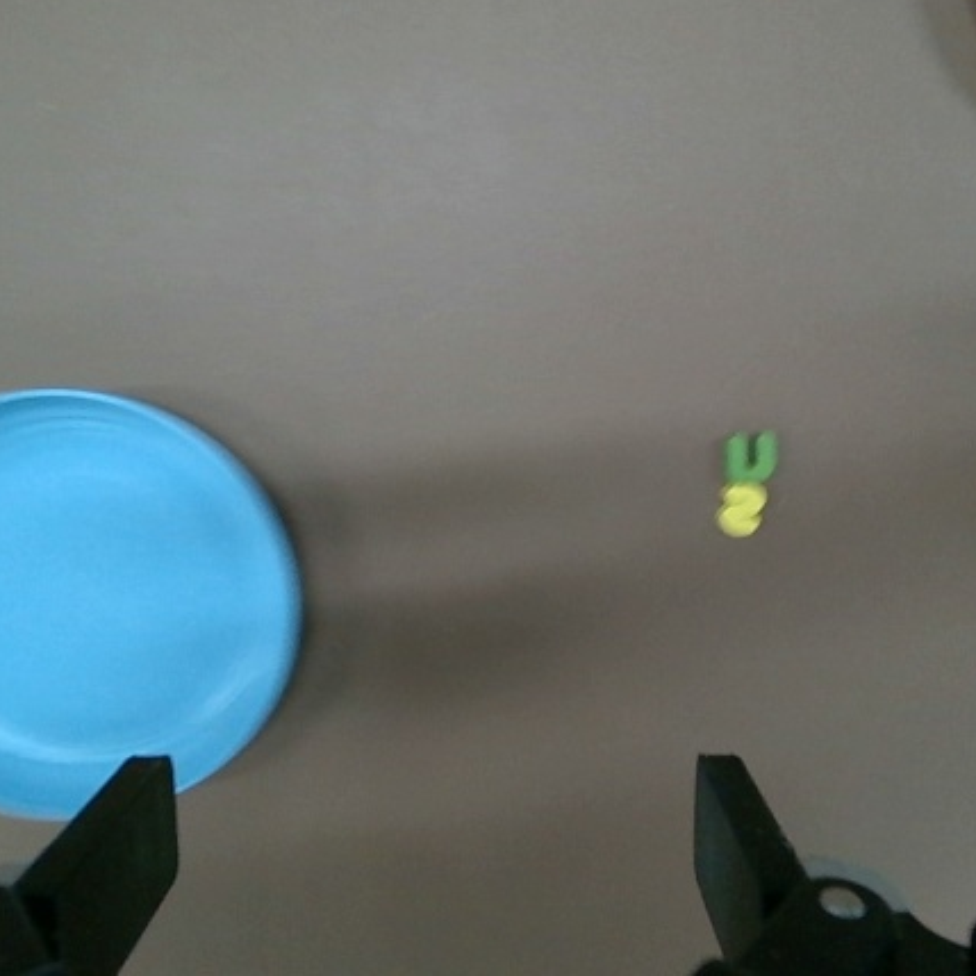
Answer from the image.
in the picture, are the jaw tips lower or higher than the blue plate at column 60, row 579 Lower.
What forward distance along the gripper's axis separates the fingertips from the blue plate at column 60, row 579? ~9.4 inches.
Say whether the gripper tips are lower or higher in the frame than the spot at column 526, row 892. Higher.
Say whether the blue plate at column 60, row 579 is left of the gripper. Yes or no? Yes.
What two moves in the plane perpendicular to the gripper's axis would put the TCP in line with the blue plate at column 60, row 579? Left by 7.5 inches; down by 0.9 inches.
